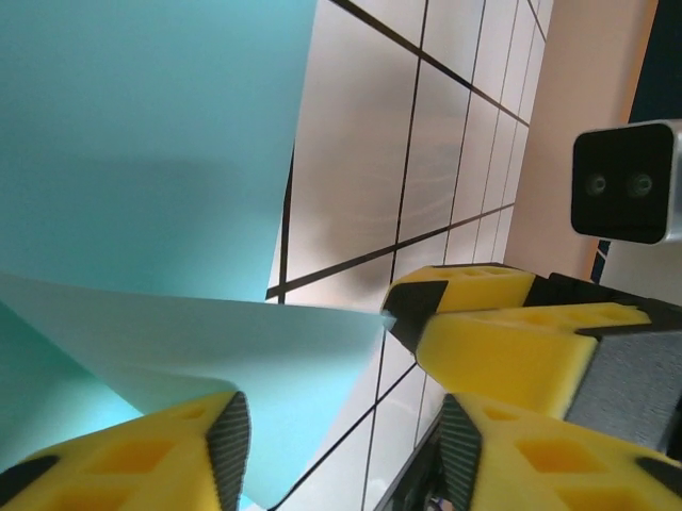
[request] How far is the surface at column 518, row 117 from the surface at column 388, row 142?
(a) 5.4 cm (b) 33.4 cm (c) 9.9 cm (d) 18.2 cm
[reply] (b) 33.4 cm
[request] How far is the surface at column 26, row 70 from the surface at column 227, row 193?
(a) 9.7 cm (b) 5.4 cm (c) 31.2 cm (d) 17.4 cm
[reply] (b) 5.4 cm
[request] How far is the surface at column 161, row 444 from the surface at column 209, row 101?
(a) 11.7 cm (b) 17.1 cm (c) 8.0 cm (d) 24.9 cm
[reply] (c) 8.0 cm
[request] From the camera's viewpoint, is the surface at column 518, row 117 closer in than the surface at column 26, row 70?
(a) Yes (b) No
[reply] (b) No
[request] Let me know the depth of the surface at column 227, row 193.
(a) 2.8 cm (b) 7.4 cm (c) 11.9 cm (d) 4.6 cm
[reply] (c) 11.9 cm
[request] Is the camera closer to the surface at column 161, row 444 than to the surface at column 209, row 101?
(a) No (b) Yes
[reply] (b) Yes
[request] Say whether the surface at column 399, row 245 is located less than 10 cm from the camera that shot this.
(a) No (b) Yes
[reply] (a) No
